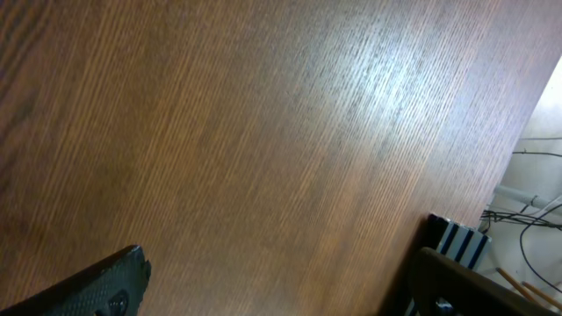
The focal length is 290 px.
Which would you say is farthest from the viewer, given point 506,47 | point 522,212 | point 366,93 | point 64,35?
point 522,212

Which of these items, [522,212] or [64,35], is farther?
[522,212]

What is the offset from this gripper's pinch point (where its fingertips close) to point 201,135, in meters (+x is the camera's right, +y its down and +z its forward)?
(-0.054, -0.050, 0.105)

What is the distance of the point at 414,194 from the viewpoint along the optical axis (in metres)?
0.258

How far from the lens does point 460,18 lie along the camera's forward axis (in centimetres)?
23.3

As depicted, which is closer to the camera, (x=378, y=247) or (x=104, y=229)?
(x=104, y=229)

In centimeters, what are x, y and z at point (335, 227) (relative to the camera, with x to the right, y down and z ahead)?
(4.8, 6.1, 24.4)

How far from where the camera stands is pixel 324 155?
0.744 ft

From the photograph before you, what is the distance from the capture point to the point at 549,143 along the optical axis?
1.351 metres

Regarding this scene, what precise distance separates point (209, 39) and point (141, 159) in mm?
92

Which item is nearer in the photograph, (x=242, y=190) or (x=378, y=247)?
(x=242, y=190)

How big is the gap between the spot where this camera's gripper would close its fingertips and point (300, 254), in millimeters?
154

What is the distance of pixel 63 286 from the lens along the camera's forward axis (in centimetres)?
6.4

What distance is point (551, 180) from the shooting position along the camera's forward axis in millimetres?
1398

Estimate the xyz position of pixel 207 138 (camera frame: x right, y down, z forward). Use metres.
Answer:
(-0.050, -0.013, 0.201)

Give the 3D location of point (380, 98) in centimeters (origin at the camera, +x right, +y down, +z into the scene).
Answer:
(8.2, -4.7, 22.9)

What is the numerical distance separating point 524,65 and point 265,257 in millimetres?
291

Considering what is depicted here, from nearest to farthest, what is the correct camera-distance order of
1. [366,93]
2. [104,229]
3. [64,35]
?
[64,35], [104,229], [366,93]

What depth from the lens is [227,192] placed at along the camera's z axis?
213mm

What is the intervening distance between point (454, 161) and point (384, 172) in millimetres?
75

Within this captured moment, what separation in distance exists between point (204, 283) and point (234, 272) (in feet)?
0.080

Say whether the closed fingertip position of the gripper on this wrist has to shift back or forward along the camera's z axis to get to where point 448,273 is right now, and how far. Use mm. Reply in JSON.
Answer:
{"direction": "back", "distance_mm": 19}

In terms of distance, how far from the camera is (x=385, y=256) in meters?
0.265

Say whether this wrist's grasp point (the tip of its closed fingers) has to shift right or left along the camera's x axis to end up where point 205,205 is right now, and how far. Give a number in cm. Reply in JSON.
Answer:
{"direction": "left", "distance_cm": 5.3}

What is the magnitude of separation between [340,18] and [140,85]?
147mm

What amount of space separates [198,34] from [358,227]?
198 millimetres

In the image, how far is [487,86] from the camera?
25.4 cm
